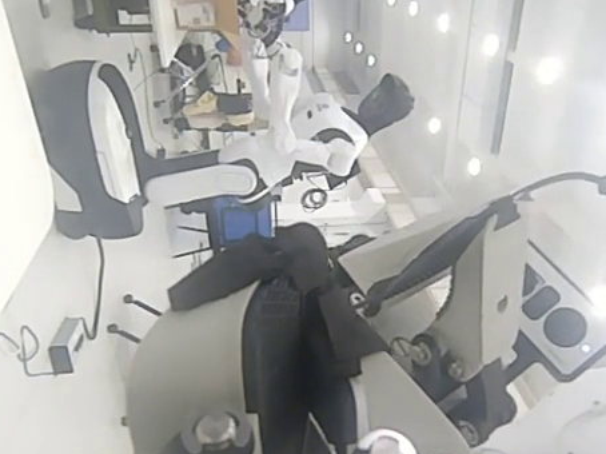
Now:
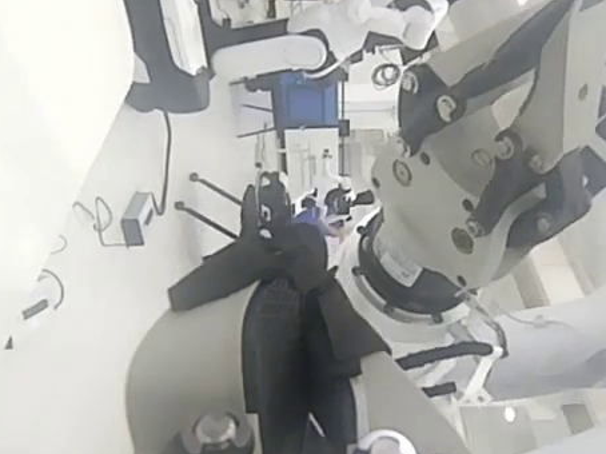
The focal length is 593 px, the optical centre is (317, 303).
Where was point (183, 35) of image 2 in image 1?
[116, 166]
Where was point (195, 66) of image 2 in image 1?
[128, 194]
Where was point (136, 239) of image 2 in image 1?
[65, 367]
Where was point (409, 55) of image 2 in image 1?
[334, 183]
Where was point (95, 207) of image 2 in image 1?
[20, 336]
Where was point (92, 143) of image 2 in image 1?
[7, 282]
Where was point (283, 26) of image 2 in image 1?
[215, 156]
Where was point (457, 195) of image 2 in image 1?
hidden
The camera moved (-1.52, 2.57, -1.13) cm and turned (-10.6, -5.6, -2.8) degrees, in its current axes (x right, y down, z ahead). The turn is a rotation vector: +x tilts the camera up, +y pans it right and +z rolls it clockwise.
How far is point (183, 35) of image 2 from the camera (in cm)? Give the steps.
In image 1: (116, 166)
Lens distortion: small
Without the rotation = (116, 166) rotated by (10.6, 5.6, 2.8) degrees = (178, 41)
Disparity in y = 41 - 35 = 6 px, too small to triangulate
Depth: about 226.5 cm
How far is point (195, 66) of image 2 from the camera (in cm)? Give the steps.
In image 1: (128, 194)
Lens distortion: small
Without the rotation = (128, 194) rotated by (10.6, 5.6, 2.8) degrees = (190, 72)
Disparity in y = 72 - 66 = 6 px, too small to triangulate
Depth: about 235.9 cm
